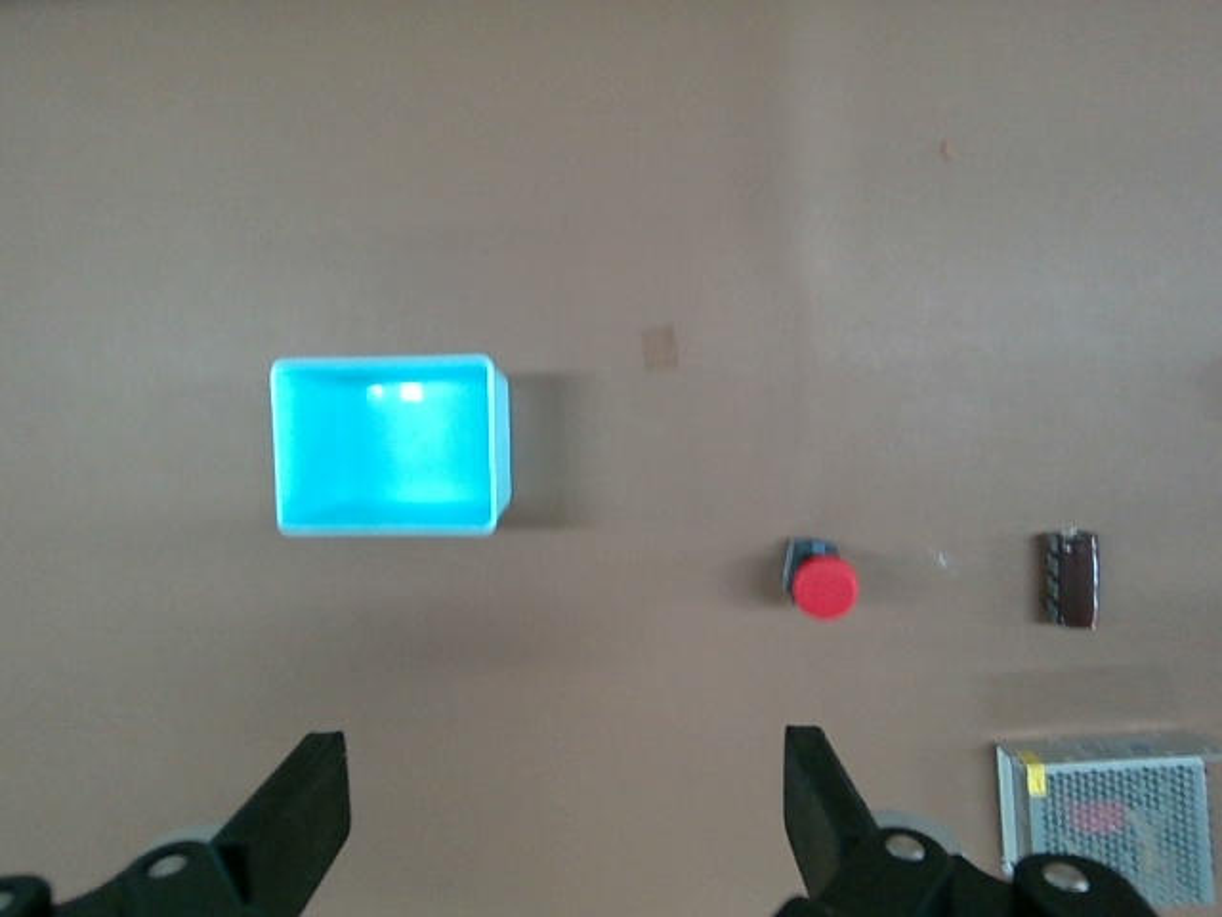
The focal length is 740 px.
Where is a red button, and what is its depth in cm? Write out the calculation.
Location: (825, 581)
Edges: (793, 587), (858, 587)
Size in the image = 858 - 793 = 65 px
True size ≈ 3.8 cm
Distance = focal length · true size / size in the image = 740 · 3.8 / 65 = 43.3 cm
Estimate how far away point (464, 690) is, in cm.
54.4
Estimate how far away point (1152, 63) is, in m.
0.477
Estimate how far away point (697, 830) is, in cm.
53.8
